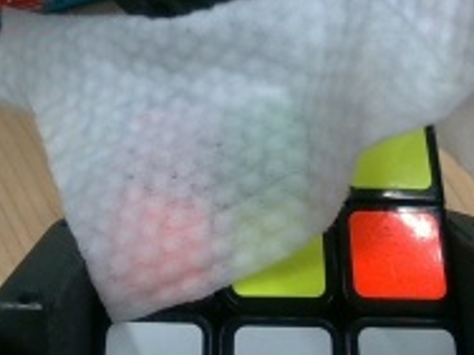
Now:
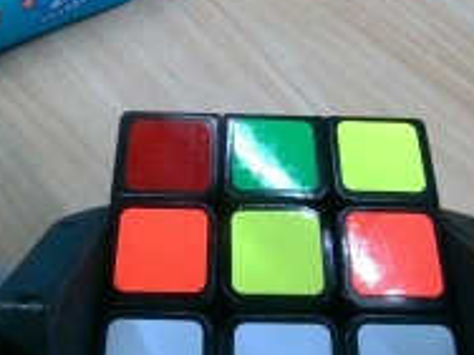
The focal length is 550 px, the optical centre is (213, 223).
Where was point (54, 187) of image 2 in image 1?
hidden
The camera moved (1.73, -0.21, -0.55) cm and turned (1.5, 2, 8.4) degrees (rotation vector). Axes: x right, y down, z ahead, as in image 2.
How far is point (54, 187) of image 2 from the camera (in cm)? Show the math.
In image 1: hidden, so can't triangulate
Estimated depth: about 20.9 cm
